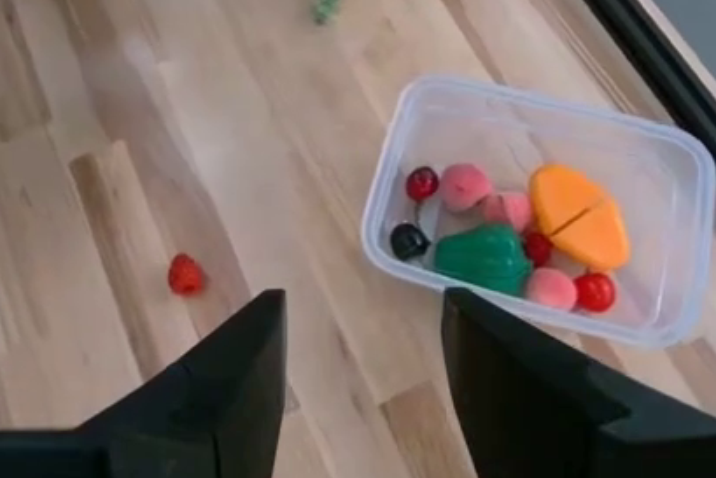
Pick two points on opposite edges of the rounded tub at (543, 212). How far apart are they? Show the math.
Physical size ≈ 17.4 cm
Edges: (378, 172), (709, 247)
Apparent size = sqrt((709 - 378)^2 + (247 - 172)^2) = 339 px
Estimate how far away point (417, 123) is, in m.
0.41
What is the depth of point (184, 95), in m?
0.43
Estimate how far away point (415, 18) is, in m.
0.44
